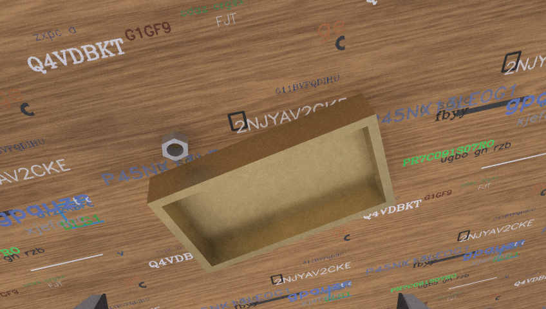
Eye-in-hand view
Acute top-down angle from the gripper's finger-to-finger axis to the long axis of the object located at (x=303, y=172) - 20°
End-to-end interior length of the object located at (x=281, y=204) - 143 mm
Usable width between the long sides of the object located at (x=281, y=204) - 76 mm
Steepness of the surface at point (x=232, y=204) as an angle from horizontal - 0°
